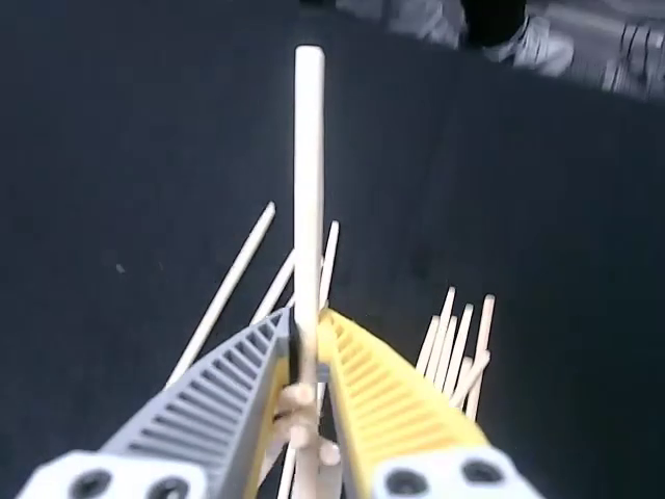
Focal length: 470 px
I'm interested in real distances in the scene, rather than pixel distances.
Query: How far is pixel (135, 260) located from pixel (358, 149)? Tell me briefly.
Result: ~159 mm
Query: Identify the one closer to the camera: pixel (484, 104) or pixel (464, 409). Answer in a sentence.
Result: Pixel (464, 409) is in front.
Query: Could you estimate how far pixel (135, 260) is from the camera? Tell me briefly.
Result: Estimated at 294 mm.
